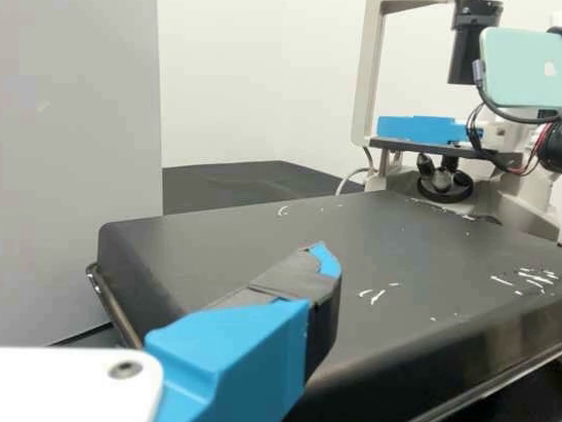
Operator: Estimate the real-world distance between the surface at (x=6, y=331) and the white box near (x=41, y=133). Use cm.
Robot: That's roughly 17.5 cm.
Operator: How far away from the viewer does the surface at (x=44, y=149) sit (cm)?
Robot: About 38.3 cm.
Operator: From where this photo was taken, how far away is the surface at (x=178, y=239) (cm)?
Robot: Looks like 37.6 cm.
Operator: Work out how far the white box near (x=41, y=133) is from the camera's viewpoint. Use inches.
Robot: 14.9 in, roughly.
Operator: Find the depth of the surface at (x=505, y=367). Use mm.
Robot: Somewhere near 295 mm.
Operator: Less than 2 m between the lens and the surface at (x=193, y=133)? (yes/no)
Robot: yes
